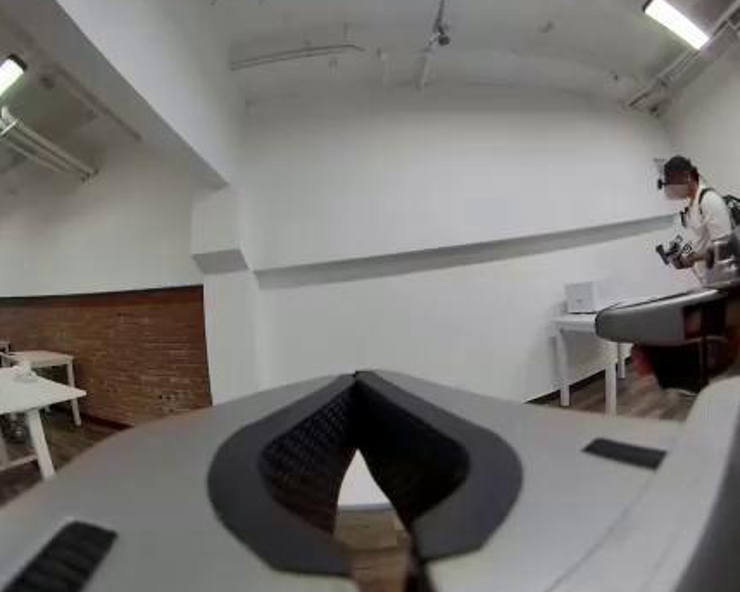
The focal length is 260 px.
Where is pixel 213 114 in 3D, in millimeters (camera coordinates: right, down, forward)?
(-937, -1072, 1149)

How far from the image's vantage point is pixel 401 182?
174.4cm

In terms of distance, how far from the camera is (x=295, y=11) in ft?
3.38

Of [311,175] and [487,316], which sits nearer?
[311,175]

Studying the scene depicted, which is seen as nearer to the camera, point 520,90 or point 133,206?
point 133,206

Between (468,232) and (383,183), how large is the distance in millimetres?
697

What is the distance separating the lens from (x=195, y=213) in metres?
1.45

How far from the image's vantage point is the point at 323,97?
1690 millimetres

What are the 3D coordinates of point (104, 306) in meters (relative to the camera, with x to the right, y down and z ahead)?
(-2.259, 0.195, 1.603)

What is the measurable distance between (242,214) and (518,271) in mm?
2106

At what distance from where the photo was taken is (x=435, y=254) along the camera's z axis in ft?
6.24

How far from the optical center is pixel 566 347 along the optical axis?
1789 millimetres

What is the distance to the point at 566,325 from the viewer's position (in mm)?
1700

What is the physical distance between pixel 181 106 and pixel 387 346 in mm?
1911

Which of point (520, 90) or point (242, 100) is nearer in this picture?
point (242, 100)

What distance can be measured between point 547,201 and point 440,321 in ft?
4.39

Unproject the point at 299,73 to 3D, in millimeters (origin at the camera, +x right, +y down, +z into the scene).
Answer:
(-494, -1644, 1449)

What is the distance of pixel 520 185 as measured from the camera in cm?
184.2

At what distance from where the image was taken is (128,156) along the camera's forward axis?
5.099 ft

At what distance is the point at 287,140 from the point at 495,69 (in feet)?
6.27

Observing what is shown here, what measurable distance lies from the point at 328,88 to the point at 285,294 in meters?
1.69
